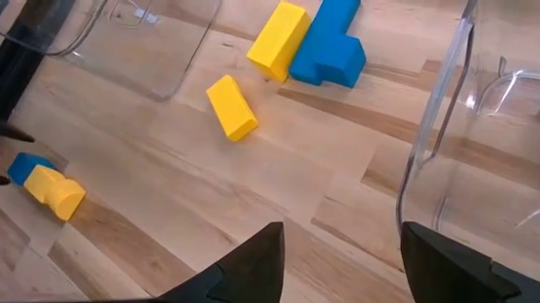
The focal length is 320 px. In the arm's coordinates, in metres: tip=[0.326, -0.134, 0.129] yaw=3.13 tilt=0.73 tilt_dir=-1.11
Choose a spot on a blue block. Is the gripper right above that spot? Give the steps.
Blue block: pixel (26, 160)
Spot straight below the gripper: (404, 255)
Offset right in the picture ≈ -0.422 m
Offset up in the picture ≈ 0.113 m
Picture right, in the arm's axes = (cos(yaw), sin(yaw)) = (cos(3.13), sin(3.13)) = (-1.000, 0.012)
Picture up, in the arm's axes = (-sin(yaw), cos(yaw)) = (-0.012, -1.000)
Move = offset right * picture right + offset up * picture up = -0.422 * (-1.000, 0.012) + 0.113 * (-0.012, -1.000) = (0.421, -0.118) m
New position = tip + move = (0.326, -0.134) + (0.421, -0.118) = (0.747, -0.252) m
Length of the move = sqrt(0.421^2 + (-0.118)^2) = 0.437 m
Lined up (within 0.02 m)? 0.437 >= 0.02, so no
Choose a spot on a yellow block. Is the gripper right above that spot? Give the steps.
Yellow block: pixel (273, 50)
Spot straight below the gripper: (404, 255)
Offset right in the picture ≈ -0.094 m
Offset up in the picture ≈ 0.174 m
Picture right, in the arm's axes = (cos(yaw), sin(yaw)) = (cos(3.13), sin(3.13)) = (-1.000, 0.012)
Picture up, in the arm's axes = (-sin(yaw), cos(yaw)) = (-0.012, -1.000)
Move = offset right * picture right + offset up * picture up = -0.094 * (-1.000, 0.012) + 0.174 * (-0.012, -1.000) = (0.092, -0.175) m
New position = tip + move = (0.326, -0.134) + (0.092, -0.175) = (0.418, -0.309) m
Length of the move = sqrt(0.092^2 + (-0.175)^2) = 0.198 m
Lined up (within 0.02 m)? 0.198 >= 0.02, so no
